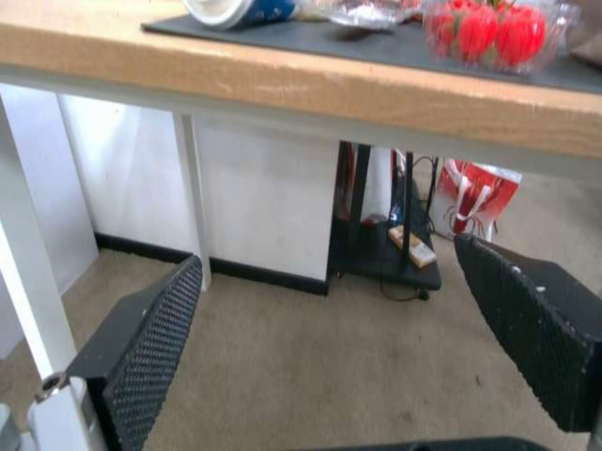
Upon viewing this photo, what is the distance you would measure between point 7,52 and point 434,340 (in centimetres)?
109.2

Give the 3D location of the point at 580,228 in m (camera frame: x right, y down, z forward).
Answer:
(1.474, 0.009, 1.592)

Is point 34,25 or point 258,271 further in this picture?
point 258,271

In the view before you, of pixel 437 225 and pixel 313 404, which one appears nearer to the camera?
pixel 313 404

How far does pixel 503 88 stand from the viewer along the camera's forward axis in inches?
7.39

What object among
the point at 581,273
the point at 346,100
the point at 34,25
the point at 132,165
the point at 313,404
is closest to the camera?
the point at 346,100

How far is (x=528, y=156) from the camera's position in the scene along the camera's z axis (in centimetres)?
19.0

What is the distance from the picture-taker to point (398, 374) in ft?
2.980

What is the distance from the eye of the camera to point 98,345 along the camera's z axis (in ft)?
0.259

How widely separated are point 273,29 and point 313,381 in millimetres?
765

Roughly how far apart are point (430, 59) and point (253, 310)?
90.2cm

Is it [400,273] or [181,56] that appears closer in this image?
[181,56]

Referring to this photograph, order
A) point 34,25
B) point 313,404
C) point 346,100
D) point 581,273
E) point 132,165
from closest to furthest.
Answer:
point 346,100 < point 34,25 < point 313,404 < point 132,165 < point 581,273

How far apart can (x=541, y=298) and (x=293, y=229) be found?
0.949 m

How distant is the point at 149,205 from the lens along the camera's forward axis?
1079 mm

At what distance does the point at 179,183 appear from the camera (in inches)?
40.21

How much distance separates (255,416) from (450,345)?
0.649 meters

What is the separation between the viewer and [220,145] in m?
0.938

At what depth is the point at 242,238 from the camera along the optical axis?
1068 mm

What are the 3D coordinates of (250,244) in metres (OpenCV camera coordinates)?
(-0.174, 0.054, 1.073)

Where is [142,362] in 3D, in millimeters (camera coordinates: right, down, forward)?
(-42, 28, 81)

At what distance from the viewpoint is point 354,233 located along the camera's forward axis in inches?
44.14

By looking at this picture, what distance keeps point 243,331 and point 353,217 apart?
0.479 m
